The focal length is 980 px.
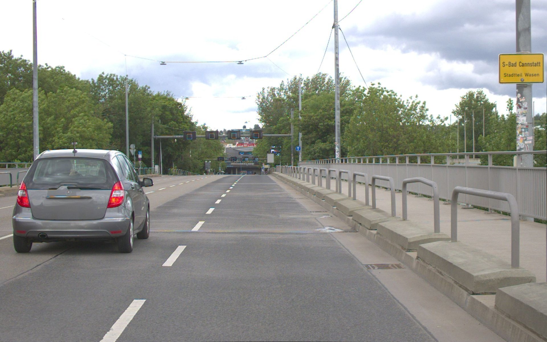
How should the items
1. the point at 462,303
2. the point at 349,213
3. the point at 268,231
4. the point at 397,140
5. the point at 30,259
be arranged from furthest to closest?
1. the point at 397,140
2. the point at 349,213
3. the point at 268,231
4. the point at 30,259
5. the point at 462,303

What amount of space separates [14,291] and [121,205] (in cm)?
341

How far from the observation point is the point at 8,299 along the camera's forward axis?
392 inches

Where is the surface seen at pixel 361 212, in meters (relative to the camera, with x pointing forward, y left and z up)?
(21.46, -1.97, -0.98)

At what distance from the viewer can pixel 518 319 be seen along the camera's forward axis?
26.0 feet

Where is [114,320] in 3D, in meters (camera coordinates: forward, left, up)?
(8.74, 1.41, -1.36)

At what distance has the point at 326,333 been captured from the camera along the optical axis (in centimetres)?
824

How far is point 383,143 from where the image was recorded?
62.6 meters

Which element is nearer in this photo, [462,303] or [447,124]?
[462,303]

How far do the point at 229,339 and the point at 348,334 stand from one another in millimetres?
1028

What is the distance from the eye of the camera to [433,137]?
61180mm

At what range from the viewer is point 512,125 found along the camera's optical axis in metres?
64.9

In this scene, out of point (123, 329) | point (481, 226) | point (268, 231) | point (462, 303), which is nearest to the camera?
point (123, 329)

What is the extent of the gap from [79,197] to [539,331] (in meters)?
7.88

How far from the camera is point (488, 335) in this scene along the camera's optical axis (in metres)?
8.17

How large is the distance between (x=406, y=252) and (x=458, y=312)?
4612 millimetres

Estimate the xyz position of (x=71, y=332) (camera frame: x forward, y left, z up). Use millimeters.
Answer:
(8162, 1672, -1370)

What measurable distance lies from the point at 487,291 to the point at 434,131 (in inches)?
2142

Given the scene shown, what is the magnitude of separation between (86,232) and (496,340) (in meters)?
7.04

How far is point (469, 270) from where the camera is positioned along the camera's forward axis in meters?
9.87

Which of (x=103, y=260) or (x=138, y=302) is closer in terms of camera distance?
(x=138, y=302)

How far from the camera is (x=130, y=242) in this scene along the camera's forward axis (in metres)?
13.8
